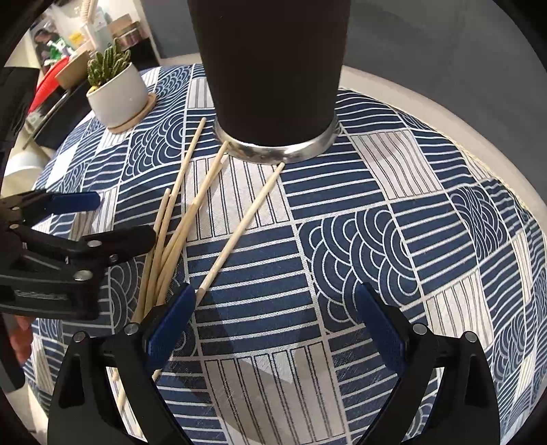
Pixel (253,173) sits 15 cm from the camera.
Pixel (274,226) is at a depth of 13 cm.
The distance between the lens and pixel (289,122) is 13 cm.
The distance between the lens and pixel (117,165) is 17 cm.
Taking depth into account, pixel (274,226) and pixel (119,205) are 14 cm apart.
